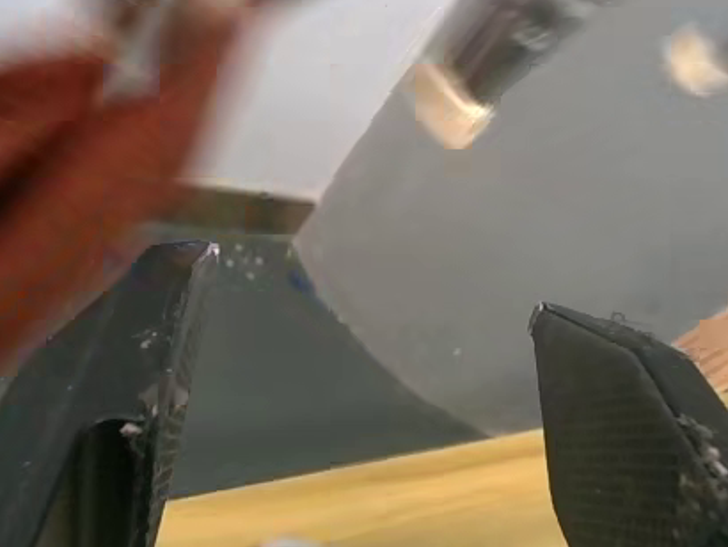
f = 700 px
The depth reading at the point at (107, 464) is 64 millimetres.
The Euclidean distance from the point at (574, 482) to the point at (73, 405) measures 61 millimetres.
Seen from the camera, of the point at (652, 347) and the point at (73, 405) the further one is the point at (652, 347).
